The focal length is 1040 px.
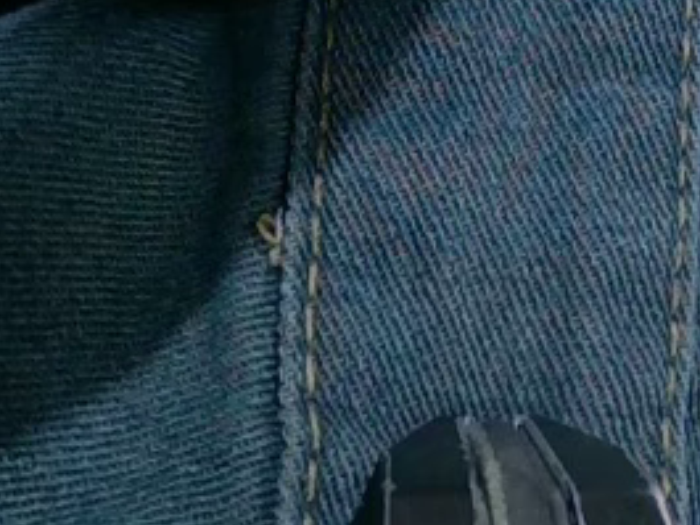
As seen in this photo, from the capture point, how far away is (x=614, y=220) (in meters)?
0.100

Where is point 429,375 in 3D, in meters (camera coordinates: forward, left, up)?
(0.095, -0.007, -0.010)

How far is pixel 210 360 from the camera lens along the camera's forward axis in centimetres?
9.7

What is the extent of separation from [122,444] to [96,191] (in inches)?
0.87

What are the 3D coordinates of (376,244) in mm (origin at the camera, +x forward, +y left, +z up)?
(100, -3, 2)

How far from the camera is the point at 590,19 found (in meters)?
0.106

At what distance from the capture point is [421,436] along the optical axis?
0.081m

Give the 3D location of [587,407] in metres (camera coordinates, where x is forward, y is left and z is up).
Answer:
(0.094, -0.022, -0.013)

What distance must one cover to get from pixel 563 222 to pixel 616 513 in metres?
0.038

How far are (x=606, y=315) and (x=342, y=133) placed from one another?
0.102ft

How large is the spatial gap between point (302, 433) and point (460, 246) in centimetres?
2.3

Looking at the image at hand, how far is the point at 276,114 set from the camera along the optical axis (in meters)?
0.105

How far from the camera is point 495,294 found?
0.098 metres

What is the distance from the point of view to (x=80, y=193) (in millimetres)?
93

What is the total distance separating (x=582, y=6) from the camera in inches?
4.21

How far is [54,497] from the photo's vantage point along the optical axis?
88mm
